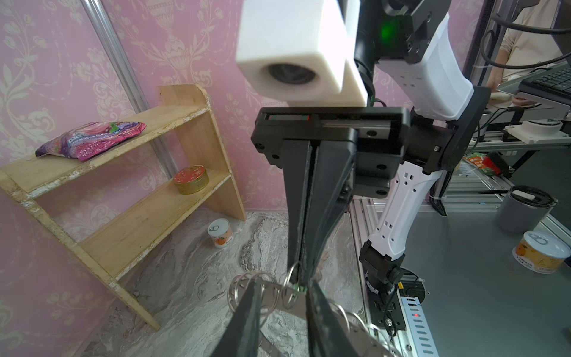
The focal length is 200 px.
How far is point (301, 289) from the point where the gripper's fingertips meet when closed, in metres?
0.02

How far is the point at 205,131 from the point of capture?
61.5cm

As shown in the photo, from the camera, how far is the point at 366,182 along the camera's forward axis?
15.4cm

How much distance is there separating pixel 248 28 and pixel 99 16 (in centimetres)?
81.2

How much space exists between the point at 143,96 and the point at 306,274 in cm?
83.7

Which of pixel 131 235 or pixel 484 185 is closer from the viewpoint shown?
pixel 131 235

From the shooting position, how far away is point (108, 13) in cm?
58.3

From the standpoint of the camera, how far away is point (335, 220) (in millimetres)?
146

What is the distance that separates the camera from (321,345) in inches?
2.38

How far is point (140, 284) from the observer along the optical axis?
0.64 meters

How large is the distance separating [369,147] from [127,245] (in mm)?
576

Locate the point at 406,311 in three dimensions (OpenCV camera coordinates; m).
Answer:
(0.294, 0.304, 0.477)

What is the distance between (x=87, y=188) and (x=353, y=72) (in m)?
0.75

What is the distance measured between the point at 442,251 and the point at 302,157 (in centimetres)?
67.4

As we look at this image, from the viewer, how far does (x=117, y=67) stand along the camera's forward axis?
63.2cm

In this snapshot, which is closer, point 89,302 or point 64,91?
point 64,91

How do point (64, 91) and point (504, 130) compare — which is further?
point (504, 130)

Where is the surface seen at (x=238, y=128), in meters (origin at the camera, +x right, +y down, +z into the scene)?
(-0.161, -0.154, 0.716)

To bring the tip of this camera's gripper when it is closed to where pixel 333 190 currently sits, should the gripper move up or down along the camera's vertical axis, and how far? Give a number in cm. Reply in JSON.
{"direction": "up", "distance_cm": 4.3}

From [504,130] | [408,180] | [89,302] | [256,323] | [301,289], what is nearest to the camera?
[256,323]

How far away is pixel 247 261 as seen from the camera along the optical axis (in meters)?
0.65

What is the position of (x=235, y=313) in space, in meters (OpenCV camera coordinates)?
(-0.017, 0.047, 0.073)

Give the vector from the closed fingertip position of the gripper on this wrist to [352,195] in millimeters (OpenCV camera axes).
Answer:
(56, -36, 65)

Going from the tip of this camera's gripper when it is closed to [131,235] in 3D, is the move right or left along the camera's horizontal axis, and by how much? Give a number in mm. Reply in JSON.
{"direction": "left", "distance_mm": 379}

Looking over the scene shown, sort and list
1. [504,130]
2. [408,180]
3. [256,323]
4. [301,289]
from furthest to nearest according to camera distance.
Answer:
1. [504,130]
2. [408,180]
3. [301,289]
4. [256,323]

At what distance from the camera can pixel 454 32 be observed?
1.586 ft

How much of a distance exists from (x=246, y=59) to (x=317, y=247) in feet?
0.31
